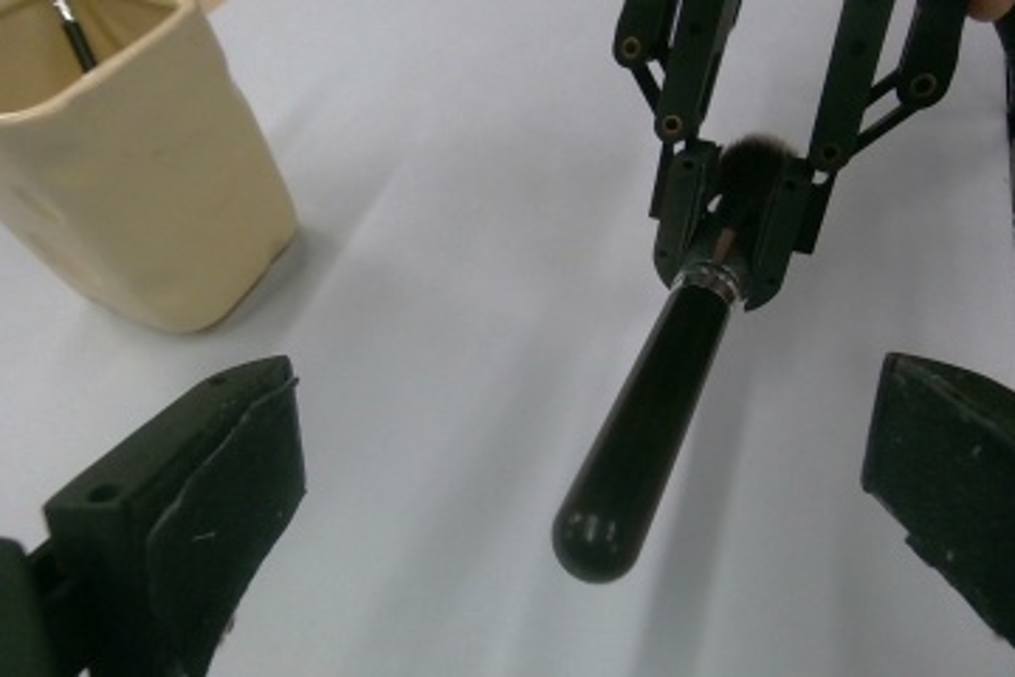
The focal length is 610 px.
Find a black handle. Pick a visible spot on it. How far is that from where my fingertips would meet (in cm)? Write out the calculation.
Where the fingertips would meet: pixel (571, 379), depth ≈ 11.4 cm
Black handle: pixel (607, 511), depth ≈ 11.0 cm
Ahead = object depth - fingertip depth = 11.0 - 11.4 = -0.4 cm
Right of the fingertips ≈ 0.6 cm
Down from the fingertips ≈ 2.4 cm
Distance = √(ahead² + right² + down²) = √((-0.4)² + 0.6² + 2.4²) = 2.5 cm
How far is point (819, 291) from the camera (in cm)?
25.6
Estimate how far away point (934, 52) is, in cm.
13.4
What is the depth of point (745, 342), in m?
0.24
